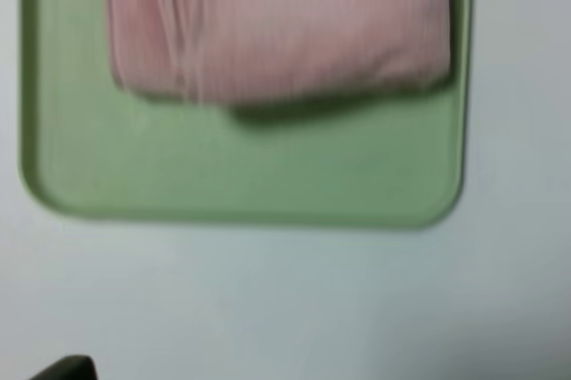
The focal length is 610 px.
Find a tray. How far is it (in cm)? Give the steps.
Position in the image: (242, 177)
Edges: (20, 114), (465, 114)
Span in pixels = 465 - 20 = 445 px
Physical span ~ 27.4 cm
Depth = focal length * physical span / span in pixels = 610 * 27.4 / 445 = 37.6 cm
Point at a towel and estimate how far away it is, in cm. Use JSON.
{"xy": [282, 44], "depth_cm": 31.4}
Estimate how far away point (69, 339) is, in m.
0.396
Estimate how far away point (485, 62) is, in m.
0.376
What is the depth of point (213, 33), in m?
0.317
